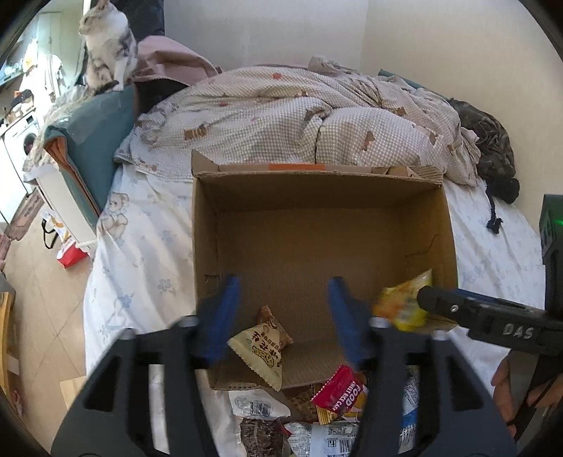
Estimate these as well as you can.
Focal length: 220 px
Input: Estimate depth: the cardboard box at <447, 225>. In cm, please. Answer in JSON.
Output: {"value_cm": 20.7}
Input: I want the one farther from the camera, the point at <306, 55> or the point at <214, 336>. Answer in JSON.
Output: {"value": "point at <306, 55>"}
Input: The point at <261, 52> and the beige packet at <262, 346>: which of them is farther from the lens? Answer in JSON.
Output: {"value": "point at <261, 52>"}
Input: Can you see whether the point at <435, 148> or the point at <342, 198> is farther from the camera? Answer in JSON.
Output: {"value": "point at <435, 148>"}
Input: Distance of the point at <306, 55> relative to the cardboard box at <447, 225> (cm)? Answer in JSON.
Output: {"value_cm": 155.9}
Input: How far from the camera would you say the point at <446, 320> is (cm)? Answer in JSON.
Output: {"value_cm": 19.4}
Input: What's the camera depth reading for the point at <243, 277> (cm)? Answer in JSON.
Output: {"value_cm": 25.2}
